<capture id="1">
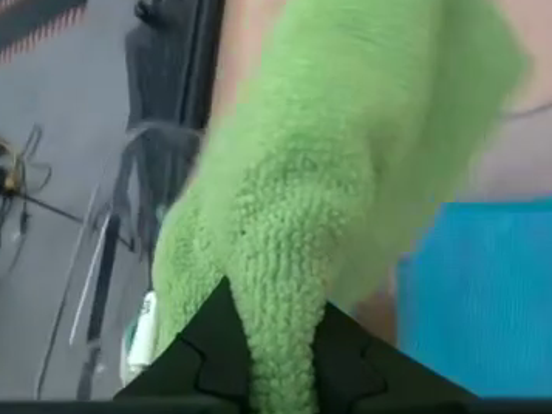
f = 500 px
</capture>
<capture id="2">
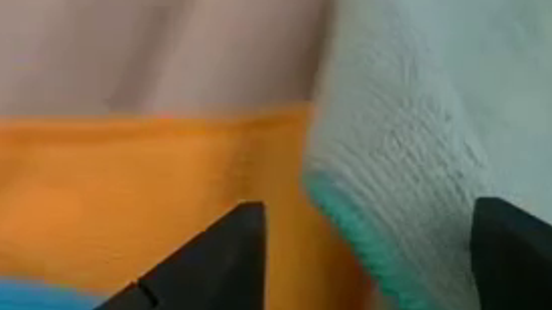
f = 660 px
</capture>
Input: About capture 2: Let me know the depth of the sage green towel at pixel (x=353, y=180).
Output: 4.5 inches.
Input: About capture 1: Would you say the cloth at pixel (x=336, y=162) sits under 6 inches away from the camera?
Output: Yes.
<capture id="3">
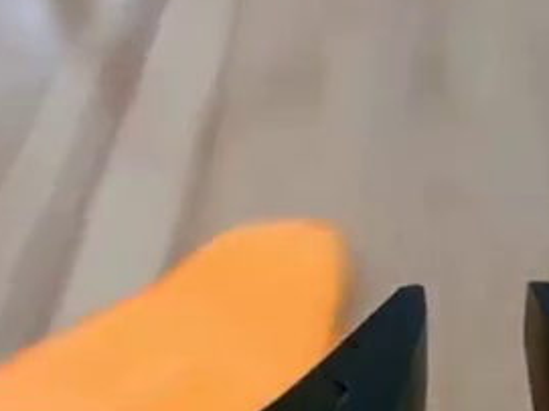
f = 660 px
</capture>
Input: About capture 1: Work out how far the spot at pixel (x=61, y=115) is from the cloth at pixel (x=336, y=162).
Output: 94.0 inches.
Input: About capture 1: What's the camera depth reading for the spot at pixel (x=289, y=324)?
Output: 3.1 inches.
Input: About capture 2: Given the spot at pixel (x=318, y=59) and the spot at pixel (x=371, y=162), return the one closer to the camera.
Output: The spot at pixel (x=371, y=162).
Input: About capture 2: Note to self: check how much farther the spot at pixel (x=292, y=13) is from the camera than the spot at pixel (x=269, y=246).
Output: 1.1 inches.
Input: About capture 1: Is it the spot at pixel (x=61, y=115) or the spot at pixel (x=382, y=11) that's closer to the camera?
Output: The spot at pixel (x=382, y=11).
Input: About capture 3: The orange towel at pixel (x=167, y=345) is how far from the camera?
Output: 8.8 inches.
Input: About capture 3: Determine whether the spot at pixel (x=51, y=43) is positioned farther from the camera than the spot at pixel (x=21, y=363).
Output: Yes.
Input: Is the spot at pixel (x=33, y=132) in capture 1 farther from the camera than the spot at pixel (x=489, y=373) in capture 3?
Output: Yes.
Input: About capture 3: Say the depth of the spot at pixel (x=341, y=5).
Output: 14.7 inches.
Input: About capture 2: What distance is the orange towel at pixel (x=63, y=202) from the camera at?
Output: 5.1 inches.
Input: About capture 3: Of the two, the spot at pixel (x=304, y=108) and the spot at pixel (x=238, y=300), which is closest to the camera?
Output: The spot at pixel (x=238, y=300).
